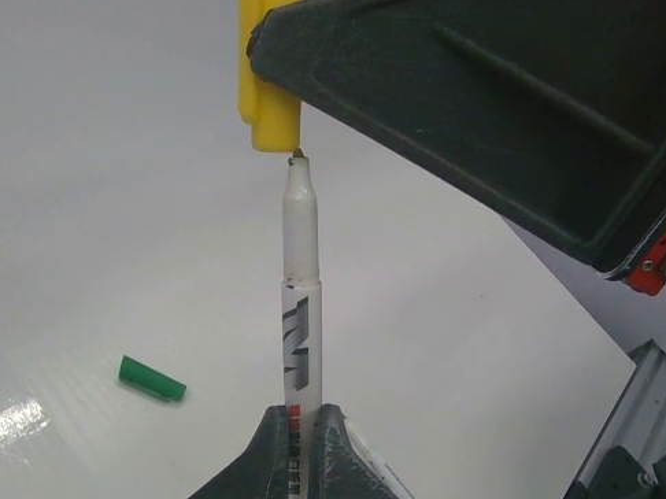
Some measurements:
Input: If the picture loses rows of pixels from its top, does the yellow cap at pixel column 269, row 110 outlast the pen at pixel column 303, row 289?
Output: No.
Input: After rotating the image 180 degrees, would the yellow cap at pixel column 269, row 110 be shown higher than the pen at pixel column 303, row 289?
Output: No.
